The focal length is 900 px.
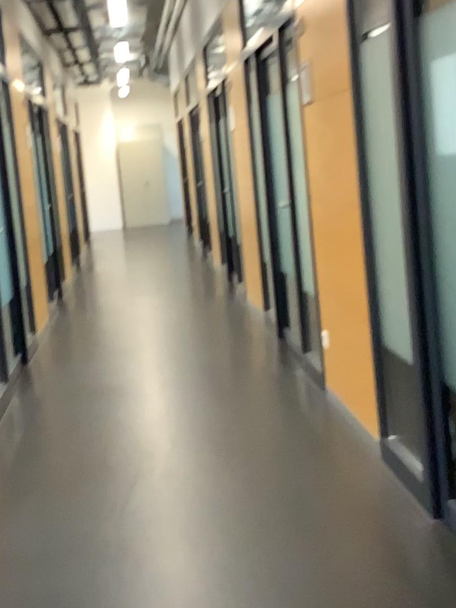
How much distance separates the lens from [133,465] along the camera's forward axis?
4.03 m

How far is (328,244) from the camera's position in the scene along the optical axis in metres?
4.42

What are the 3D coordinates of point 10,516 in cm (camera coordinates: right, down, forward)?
(-86, 84, 357)

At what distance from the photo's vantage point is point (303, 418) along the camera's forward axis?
4.55 metres

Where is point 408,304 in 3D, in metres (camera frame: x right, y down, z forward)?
(0.65, 0.00, 3.30)

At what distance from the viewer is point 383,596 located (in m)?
2.76

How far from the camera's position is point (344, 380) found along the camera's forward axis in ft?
14.6

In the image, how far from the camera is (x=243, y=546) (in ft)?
10.4

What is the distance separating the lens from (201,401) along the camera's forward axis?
16.3 feet

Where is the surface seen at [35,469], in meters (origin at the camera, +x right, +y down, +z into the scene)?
(-0.87, 0.75, 4.11)

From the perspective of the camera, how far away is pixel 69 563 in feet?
10.2

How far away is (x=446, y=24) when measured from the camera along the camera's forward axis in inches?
105
